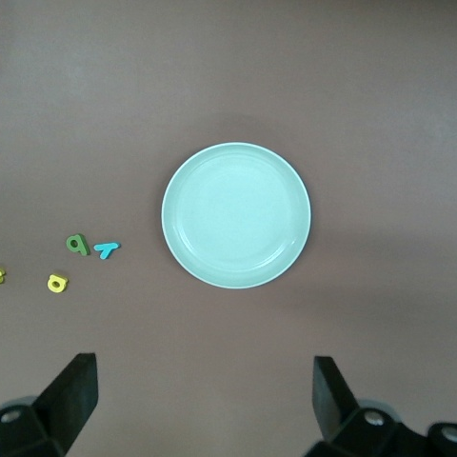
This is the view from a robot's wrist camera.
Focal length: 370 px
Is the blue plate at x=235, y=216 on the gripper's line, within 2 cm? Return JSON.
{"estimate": false}
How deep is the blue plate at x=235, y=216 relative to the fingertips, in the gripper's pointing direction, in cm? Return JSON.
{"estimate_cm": 35.2}
